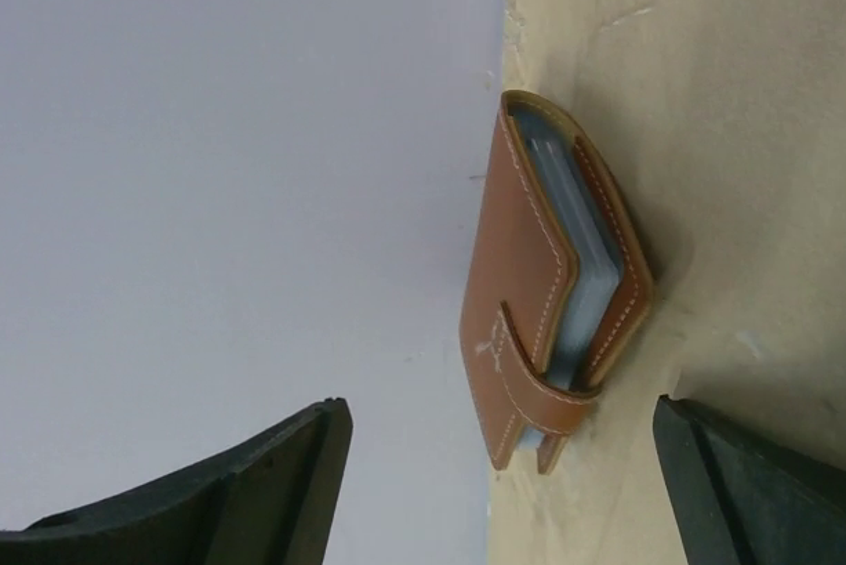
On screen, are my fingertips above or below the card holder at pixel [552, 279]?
below
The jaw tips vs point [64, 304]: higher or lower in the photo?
lower
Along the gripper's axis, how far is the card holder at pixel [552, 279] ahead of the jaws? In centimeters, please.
2.1
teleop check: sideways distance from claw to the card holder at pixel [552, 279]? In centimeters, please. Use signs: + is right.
1.2
